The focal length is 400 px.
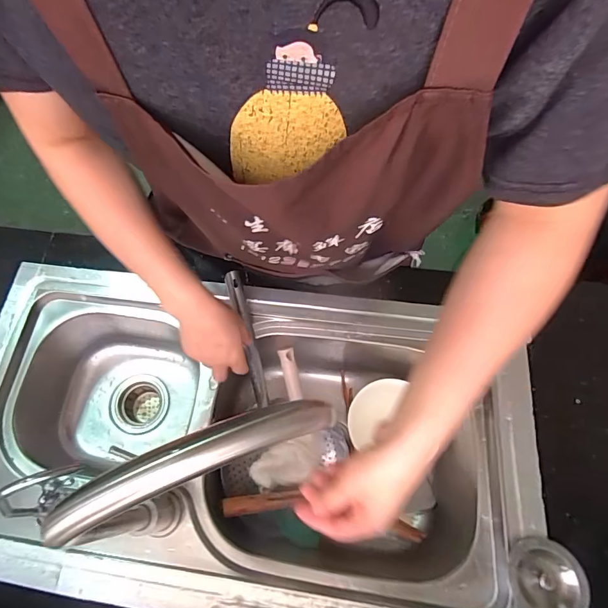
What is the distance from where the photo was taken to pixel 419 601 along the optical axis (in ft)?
1.61

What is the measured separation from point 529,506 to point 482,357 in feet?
1.07

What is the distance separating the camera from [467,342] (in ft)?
1.10

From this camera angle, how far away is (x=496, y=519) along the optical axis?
0.53m

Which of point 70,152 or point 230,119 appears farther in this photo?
point 70,152

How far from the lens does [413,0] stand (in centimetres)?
19.2

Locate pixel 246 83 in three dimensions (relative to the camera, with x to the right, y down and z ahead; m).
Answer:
(-0.034, -0.127, 0.227)

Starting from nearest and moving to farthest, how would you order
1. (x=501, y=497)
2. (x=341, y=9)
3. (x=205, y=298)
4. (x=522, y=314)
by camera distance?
(x=341, y=9) → (x=522, y=314) → (x=205, y=298) → (x=501, y=497)

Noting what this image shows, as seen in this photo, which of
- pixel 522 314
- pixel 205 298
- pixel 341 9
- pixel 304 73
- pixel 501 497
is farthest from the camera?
pixel 501 497

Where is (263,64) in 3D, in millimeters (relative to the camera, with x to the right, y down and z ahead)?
(-23, -131, 217)

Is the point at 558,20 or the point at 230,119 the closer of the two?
the point at 558,20

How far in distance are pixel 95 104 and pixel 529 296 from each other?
1.159 feet

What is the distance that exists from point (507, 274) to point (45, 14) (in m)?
0.36

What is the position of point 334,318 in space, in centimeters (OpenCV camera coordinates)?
(4.3, 2.3, 61.4)

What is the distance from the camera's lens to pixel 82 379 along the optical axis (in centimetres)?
68.6

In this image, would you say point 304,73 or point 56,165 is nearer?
point 304,73

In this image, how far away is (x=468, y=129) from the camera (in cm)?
23.8

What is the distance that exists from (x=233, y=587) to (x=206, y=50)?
54.6cm

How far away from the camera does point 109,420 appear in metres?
0.68

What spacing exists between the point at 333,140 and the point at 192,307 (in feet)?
0.87

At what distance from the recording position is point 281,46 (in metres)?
0.21

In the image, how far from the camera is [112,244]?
1.323ft

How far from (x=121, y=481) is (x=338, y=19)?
0.26m
